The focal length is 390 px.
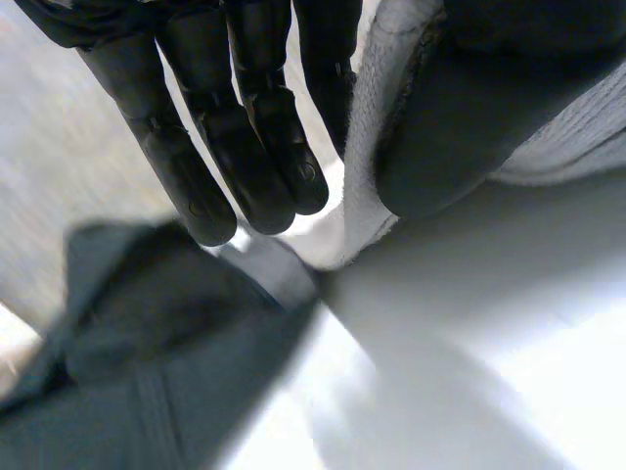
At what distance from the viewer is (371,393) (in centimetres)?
21.7

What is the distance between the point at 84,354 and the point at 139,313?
0.154 feet

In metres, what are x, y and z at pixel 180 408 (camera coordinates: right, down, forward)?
(-0.072, 0.091, 0.205)

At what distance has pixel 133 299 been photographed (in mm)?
317

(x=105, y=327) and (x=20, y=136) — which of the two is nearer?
(x=105, y=327)

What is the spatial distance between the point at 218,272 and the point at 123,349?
0.330 ft

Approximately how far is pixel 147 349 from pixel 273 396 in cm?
8.6

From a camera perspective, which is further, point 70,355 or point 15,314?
point 15,314

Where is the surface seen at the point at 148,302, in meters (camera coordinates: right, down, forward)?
(-0.137, 0.053, 0.316)

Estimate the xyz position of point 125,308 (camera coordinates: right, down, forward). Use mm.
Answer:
(-154, 58, 312)

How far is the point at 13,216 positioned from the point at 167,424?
51.0 centimetres

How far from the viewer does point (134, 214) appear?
1.948 ft

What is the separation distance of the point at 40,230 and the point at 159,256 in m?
0.340

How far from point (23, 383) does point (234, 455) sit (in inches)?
8.73

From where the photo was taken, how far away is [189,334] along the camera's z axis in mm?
252

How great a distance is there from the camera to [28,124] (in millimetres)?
529

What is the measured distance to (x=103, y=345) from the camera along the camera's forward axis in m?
0.279

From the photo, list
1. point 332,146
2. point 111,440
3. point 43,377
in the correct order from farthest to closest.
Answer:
point 332,146, point 43,377, point 111,440

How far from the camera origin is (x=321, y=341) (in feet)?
0.878

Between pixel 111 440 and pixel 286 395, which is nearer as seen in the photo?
pixel 111 440

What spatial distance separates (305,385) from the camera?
9.63 inches

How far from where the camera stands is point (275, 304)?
304 mm

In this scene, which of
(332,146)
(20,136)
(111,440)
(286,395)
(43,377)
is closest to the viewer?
(111,440)
